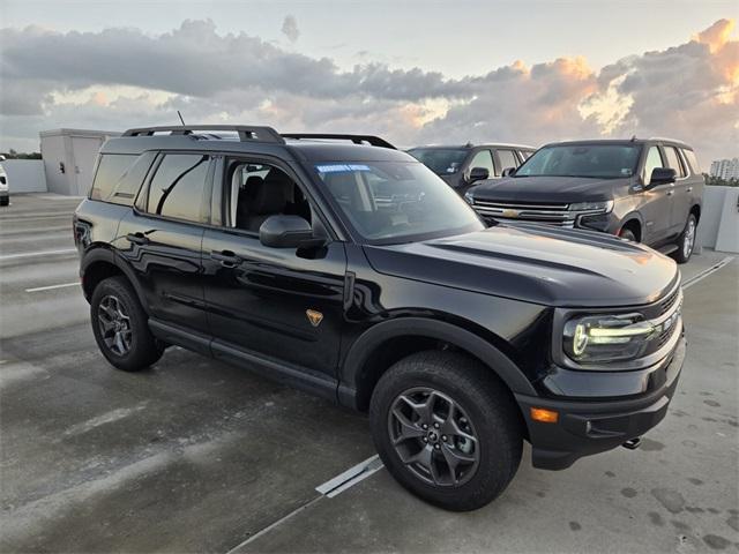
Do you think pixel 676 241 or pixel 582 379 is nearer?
pixel 582 379

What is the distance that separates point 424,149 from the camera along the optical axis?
11.1 metres

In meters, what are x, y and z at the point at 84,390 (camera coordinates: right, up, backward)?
(-2.15, -0.86, -4.20)

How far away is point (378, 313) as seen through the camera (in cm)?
285

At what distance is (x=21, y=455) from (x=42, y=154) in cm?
3402

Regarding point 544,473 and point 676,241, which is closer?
point 544,473

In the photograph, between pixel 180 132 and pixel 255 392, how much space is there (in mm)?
2041

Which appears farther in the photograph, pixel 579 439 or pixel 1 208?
pixel 1 208

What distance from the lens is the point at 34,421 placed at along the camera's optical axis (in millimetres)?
3711

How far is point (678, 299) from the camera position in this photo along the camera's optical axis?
121 inches

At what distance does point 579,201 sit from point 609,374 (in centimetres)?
453

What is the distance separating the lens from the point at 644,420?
96.1 inches

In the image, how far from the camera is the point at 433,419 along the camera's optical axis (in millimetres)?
2736

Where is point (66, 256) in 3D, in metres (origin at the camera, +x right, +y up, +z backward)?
(-5.37, 0.36, -9.84)

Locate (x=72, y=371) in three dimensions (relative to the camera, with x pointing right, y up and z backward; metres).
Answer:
(-2.44, -0.77, -4.57)

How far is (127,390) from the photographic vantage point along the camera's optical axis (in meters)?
4.20

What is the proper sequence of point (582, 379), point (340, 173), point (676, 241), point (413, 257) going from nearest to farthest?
1. point (582, 379)
2. point (413, 257)
3. point (340, 173)
4. point (676, 241)

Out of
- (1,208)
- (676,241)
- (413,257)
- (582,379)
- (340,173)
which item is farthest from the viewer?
(1,208)

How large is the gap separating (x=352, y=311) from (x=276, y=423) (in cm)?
121

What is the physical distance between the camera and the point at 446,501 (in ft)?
8.98

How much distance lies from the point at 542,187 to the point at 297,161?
4437mm

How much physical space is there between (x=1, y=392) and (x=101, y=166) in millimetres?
1944

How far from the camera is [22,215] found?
58.1 feet
